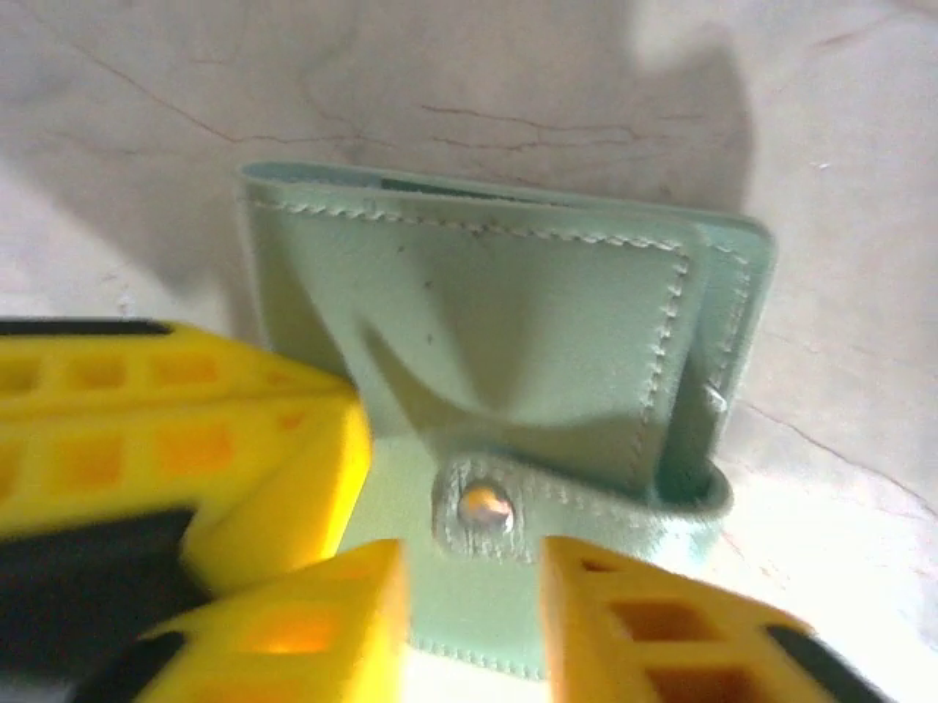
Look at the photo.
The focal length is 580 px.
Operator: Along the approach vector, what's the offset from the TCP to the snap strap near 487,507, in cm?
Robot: Close to 0.7 cm.
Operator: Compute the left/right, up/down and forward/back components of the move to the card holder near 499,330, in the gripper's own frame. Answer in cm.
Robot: Move 0.4 cm to the right, 3.9 cm up and 0.9 cm forward.
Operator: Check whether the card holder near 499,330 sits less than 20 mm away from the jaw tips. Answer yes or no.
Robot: No
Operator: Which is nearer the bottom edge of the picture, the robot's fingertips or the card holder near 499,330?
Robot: The robot's fingertips are nearer the bottom of the picture than the card holder near 499,330.
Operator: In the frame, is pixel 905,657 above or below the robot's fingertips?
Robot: Pixel 905,657 appears below the robot's fingertips in the frame.
